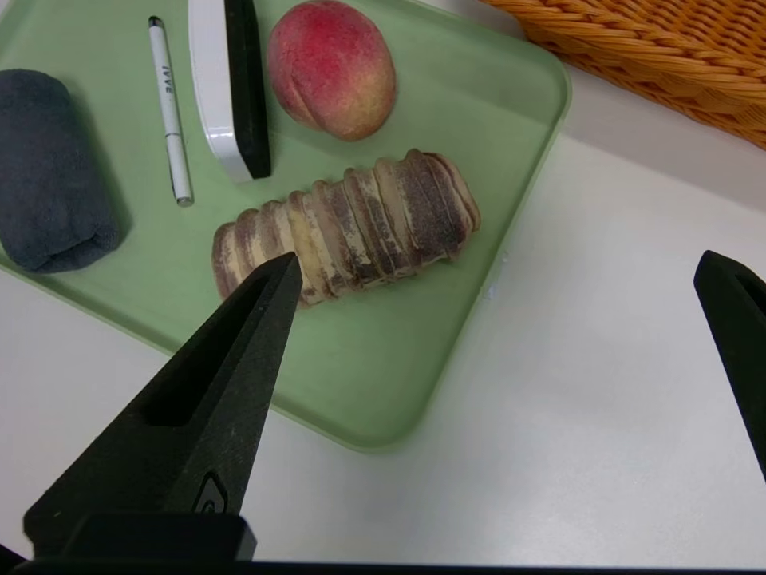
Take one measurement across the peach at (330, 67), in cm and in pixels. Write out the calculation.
True span ≈ 7.3 cm
Opposite edges: (270, 37), (394, 99)
Span in the image = √((394 - 270)² + (99 - 37)²) = 139 px
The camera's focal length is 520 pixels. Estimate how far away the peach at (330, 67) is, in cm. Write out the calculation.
Distance from the camera = focal length · true span / span in the image = 520 · 7.3 / 139 = 27.3 cm
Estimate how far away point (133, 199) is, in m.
0.333
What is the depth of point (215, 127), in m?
0.275
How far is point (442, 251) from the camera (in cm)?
29.0
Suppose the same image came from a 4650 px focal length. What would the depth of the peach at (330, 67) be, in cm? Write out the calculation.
Distance from the camera = focal length · true span / span in the image = 4650 · 7.3 / 139 = 244.2 cm
